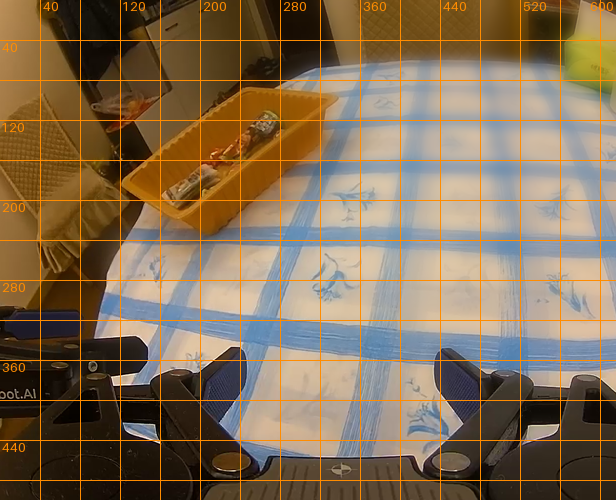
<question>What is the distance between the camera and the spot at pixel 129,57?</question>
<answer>The spot at pixel 129,57 sits about 1.99 meters away.</answer>
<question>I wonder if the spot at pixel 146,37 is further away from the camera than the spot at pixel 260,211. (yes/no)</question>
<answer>yes</answer>
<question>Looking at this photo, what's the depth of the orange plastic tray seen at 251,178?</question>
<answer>0.44 meters.</answer>
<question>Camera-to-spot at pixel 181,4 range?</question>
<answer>It's about 2.29 meters away.</answer>
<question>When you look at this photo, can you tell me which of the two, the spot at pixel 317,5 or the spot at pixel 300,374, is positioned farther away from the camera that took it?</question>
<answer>The spot at pixel 317,5 is the more distant one.</answer>
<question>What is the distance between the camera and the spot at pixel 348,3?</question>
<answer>Roughly 1.26 meters from the viewpoint.</answer>
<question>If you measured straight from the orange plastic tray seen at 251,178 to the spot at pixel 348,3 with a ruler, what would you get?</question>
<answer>My estimate is 1.24 meters.</answer>
